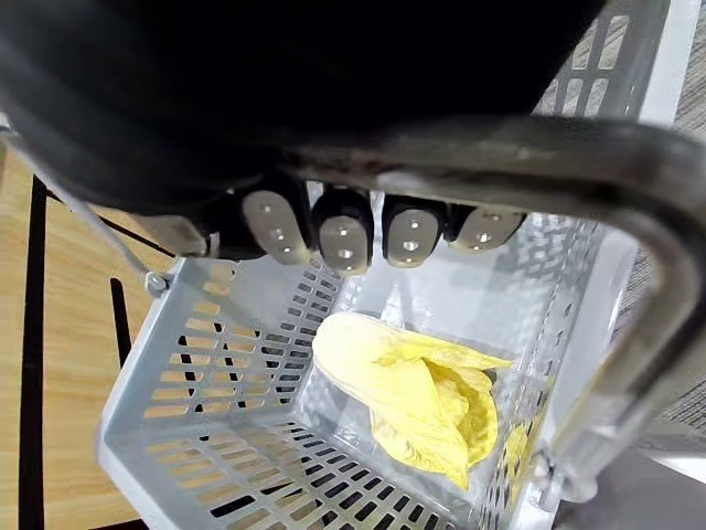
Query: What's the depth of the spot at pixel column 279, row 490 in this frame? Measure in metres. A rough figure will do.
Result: 0.23
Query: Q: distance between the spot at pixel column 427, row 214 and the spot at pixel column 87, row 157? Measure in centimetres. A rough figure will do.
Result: 7
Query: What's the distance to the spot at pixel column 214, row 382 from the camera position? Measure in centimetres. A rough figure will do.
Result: 28
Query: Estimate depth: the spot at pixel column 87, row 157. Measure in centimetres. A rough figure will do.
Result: 6
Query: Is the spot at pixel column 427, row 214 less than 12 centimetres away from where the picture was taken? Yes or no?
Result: yes
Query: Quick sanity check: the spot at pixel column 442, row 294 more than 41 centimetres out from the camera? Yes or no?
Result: no
